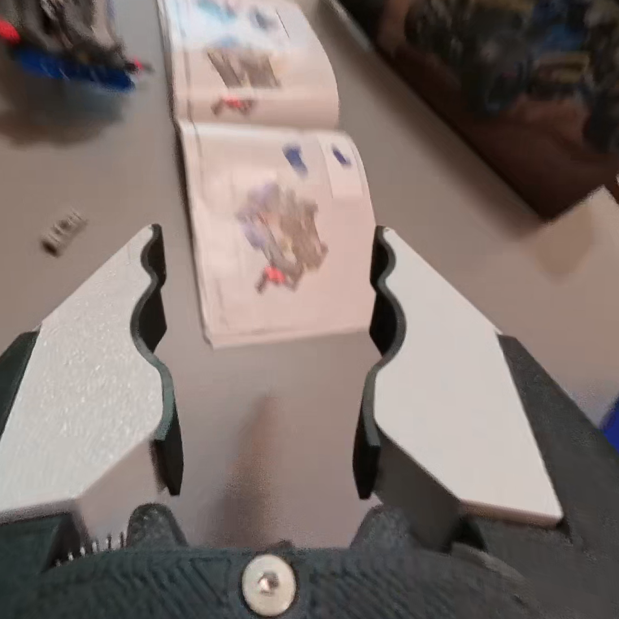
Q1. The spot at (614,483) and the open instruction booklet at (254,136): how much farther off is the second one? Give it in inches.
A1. 7.0in

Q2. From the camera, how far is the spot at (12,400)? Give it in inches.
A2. 2.8in

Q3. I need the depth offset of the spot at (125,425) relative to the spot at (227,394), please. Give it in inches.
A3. -5.3in

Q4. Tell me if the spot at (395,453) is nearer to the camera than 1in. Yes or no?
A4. no

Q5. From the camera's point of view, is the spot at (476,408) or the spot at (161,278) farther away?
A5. the spot at (161,278)

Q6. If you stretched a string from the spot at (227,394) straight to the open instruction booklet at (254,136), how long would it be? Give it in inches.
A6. 5.6in

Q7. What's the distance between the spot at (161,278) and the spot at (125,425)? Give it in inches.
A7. 2.3in

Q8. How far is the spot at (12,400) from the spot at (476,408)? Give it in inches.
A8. 3.0in

